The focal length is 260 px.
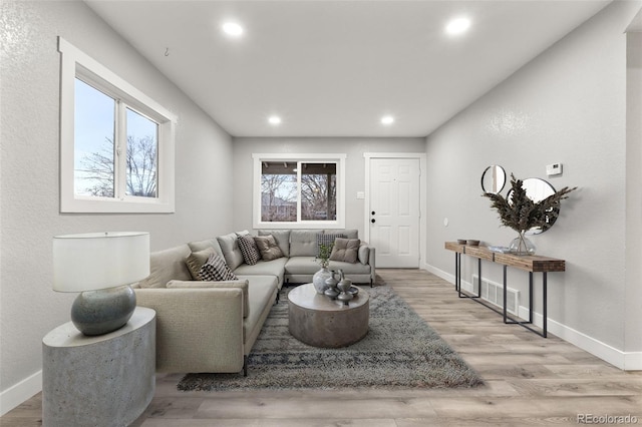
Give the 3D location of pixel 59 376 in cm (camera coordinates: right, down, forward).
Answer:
(-117, 73, 118)

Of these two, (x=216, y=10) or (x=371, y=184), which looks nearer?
(x=216, y=10)

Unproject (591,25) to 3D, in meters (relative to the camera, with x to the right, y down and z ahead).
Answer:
(2.08, -1.44, 2.02)

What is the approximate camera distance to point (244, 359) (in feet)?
5.70

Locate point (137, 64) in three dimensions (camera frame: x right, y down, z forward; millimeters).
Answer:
(-1662, -1353, 2383)

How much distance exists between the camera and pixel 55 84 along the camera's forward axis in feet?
5.45

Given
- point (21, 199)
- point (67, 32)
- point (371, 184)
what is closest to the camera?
point (21, 199)

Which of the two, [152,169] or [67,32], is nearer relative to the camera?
[67,32]

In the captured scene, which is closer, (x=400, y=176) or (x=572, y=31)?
(x=572, y=31)

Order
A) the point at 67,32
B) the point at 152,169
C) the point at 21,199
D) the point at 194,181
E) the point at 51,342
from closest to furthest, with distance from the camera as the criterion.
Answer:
the point at 51,342
the point at 21,199
the point at 67,32
the point at 152,169
the point at 194,181

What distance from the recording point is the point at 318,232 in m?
4.51

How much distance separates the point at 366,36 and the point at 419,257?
401 centimetres

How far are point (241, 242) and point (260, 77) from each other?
84.0 inches

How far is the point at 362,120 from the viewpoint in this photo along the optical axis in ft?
13.5

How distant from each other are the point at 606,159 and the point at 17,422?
3970 mm

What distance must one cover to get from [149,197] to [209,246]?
2.53ft

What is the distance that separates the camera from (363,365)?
1.86 m

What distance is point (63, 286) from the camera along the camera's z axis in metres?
1.17

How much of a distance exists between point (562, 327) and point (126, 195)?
399cm

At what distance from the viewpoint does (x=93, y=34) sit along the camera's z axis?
1925 millimetres

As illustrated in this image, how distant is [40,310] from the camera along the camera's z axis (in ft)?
5.18

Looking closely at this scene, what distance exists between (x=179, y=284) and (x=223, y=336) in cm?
48

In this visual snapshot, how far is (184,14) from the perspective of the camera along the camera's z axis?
1.92 meters
